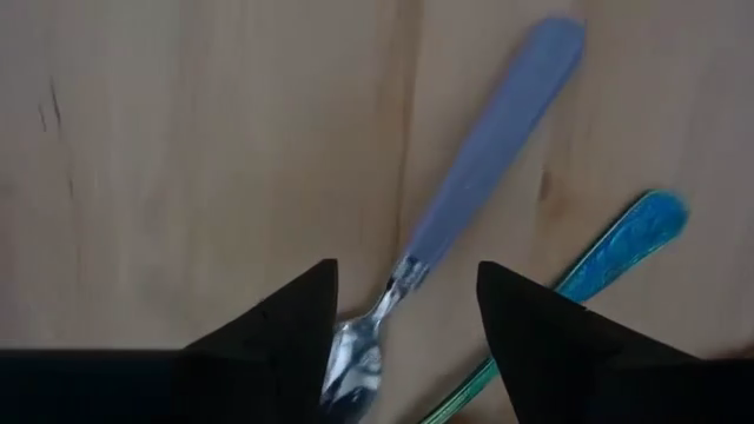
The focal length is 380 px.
Prompt: Using pixel coordinates with the origin at the top-left corner, does the teal-handled spoon at x=613, y=240 have a larger x value than the blue-handled spoon at x=461, y=198?
Response: yes

Prompt: Which way would a fan aimed from the blue-handled spoon at x=461, y=198 at the teal-handled spoon at x=613, y=240 push the air, right or left as seen by the camera?
Response: right

